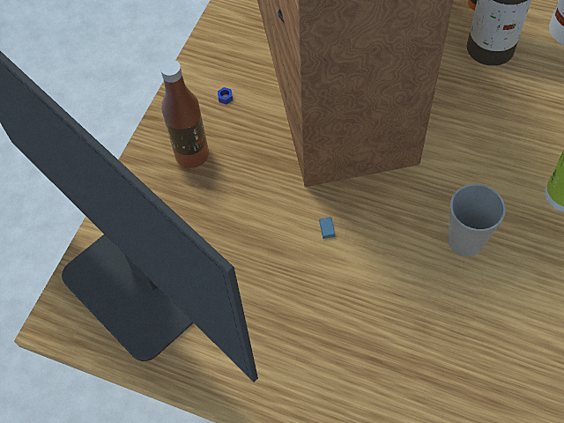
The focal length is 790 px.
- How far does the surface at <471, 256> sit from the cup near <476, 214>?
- 0.07 m
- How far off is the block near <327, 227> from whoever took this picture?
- I'd estimate 1.28 m.
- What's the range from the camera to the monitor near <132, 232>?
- The depth is 0.98 m.
